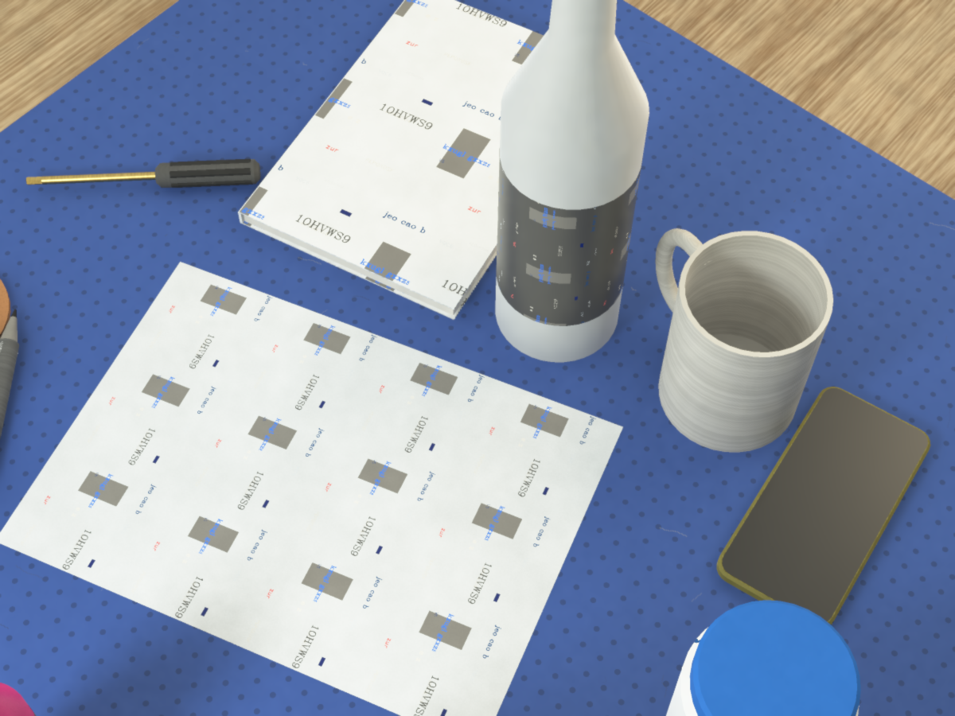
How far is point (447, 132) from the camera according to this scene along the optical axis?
3.237ft

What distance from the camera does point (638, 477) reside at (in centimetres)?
86.6

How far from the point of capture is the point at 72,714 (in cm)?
79.0

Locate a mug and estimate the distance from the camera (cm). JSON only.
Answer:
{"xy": [742, 313], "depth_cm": 89.2}

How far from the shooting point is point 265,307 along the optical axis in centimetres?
92.7

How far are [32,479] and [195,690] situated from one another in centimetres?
16.5

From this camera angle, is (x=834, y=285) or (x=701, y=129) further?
(x=701, y=129)

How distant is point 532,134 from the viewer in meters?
0.748

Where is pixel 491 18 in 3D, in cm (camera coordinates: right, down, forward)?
(1.0, -23.5, 104.1)

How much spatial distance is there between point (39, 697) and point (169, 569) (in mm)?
95

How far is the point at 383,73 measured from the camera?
101.4 cm

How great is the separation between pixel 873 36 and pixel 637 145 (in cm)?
145.2

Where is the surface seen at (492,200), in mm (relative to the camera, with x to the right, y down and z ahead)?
(9, -101, 957)

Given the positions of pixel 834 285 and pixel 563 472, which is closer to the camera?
pixel 563 472

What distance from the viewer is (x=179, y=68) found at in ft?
3.384

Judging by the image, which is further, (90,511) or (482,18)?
(482,18)

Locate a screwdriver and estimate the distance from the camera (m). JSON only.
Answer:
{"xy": [174, 174], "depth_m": 0.962}

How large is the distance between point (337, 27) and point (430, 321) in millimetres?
256

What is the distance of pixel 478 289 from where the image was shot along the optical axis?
0.935 m
